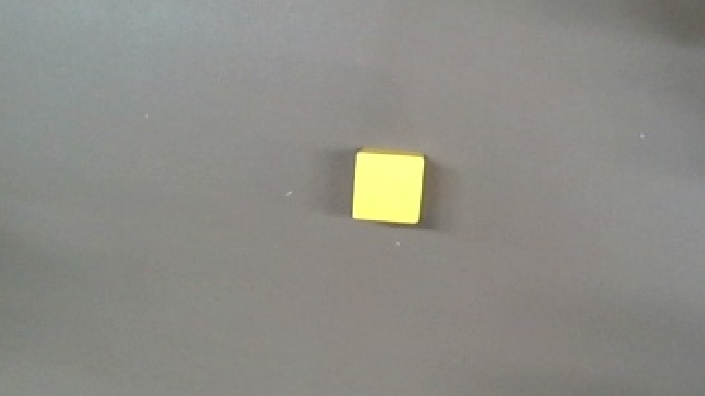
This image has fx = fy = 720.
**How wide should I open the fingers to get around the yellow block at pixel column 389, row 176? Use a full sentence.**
To grasp the yellow block at pixel column 389, row 176, the gripper must open about 5.1 cm.

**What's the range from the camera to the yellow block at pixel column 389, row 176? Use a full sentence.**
The z-distance from the camera to the yellow block at pixel column 389, row 176 is 53.0 cm.

